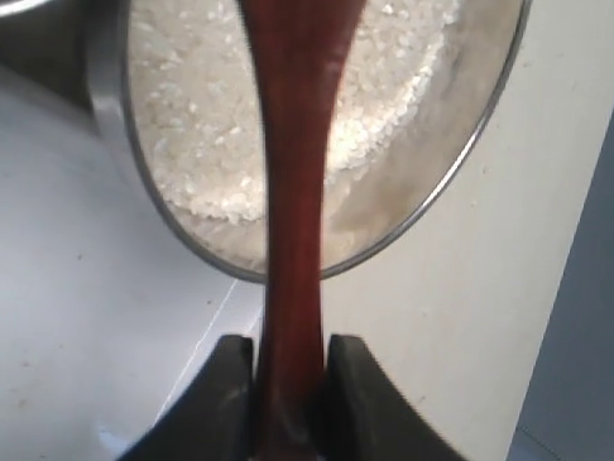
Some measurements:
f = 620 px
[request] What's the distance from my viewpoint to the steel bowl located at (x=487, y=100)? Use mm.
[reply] 204 mm
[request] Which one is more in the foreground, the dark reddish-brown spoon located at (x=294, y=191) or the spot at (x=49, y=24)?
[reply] the dark reddish-brown spoon located at (x=294, y=191)
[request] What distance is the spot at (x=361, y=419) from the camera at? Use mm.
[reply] 86 mm
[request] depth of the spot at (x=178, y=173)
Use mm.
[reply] 159 mm
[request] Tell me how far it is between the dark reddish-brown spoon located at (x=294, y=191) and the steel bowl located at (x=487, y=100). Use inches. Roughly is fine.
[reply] 5 in
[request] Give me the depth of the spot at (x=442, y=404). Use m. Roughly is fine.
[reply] 0.46 m
